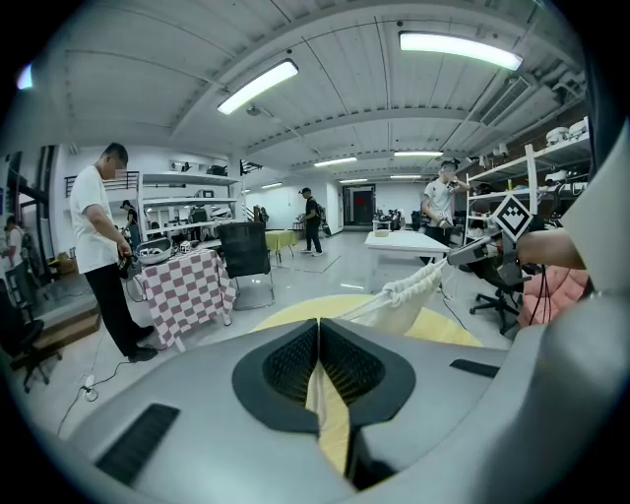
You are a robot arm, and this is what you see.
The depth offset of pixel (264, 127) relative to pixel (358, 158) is -1.66 m.
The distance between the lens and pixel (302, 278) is 2.48 m.
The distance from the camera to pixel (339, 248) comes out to 4.41 m.
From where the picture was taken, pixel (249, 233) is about 1.46 m away.
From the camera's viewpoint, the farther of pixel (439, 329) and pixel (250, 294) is pixel (250, 294).
